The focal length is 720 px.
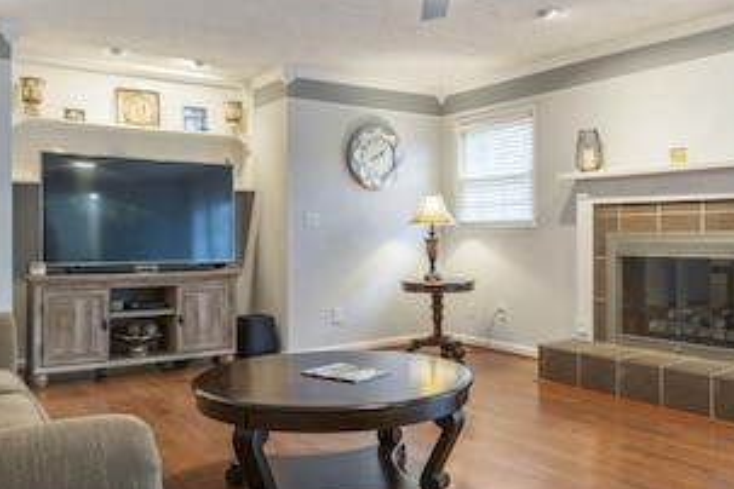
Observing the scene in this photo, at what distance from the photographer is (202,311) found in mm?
5513

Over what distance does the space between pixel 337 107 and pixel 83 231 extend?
2119 millimetres

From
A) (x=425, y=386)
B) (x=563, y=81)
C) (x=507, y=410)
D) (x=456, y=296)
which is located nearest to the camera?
(x=425, y=386)

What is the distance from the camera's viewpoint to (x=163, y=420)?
407 centimetres

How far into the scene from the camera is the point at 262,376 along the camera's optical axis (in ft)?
9.21

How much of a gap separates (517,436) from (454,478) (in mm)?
651

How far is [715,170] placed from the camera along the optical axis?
4108 millimetres

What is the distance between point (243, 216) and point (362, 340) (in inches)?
57.3

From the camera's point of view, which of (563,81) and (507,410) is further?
(563,81)

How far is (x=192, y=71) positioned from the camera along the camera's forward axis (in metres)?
5.85

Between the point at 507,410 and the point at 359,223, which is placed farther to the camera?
the point at 359,223

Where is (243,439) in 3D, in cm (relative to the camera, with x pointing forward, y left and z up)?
(244, 39, -62)

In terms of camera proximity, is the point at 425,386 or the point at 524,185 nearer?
the point at 425,386

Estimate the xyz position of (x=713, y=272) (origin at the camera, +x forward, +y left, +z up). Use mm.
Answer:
(4240, -2087, -163)

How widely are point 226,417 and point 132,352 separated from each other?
10.3ft

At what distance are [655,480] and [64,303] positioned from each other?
383 cm

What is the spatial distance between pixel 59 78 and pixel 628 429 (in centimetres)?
456

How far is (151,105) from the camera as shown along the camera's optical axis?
5.81 metres

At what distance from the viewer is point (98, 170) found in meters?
5.20

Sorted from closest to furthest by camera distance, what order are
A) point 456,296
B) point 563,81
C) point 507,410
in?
point 507,410 → point 563,81 → point 456,296

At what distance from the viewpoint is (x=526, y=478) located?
3.03 metres

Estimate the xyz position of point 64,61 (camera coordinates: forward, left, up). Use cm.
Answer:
(541, 222, 136)

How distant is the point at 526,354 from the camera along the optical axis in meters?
5.64
